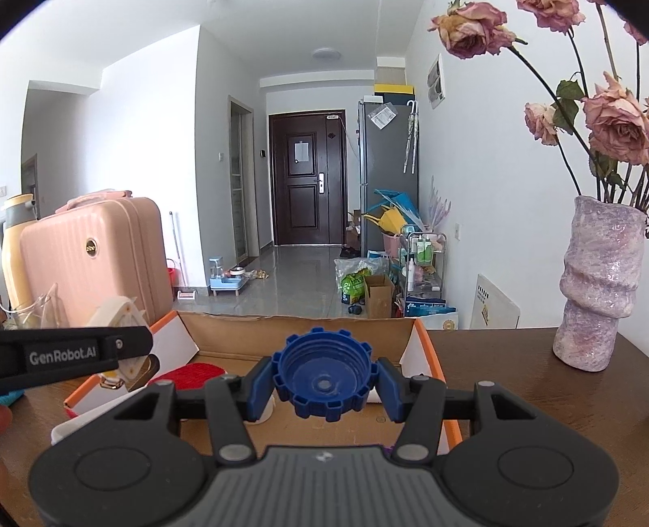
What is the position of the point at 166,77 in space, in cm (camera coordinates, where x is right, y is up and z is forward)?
(-148.5, 201.8, 199.3)

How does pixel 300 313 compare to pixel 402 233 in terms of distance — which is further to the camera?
pixel 300 313

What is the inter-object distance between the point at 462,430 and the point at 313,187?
446.0 cm

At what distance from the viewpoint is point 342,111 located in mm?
3869

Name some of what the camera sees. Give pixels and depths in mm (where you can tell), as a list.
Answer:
- yellow flask (16, 243)
- blue ribbed cap (323, 379): 137 mm

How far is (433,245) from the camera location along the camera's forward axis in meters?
1.731

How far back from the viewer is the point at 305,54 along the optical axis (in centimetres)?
283.6

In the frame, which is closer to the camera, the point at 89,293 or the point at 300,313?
the point at 89,293

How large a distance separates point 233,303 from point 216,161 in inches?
57.67

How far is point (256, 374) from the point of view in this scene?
113 millimetres

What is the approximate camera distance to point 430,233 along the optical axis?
1758 millimetres

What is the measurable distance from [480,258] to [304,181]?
358.2cm

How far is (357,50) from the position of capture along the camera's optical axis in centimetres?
274.2

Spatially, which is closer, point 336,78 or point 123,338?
point 123,338

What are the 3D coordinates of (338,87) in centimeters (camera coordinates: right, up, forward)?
(18.9, 302.1, 370.1)

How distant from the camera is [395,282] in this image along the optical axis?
2.244m

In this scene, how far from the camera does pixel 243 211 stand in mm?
3651

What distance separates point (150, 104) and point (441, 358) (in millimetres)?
3120
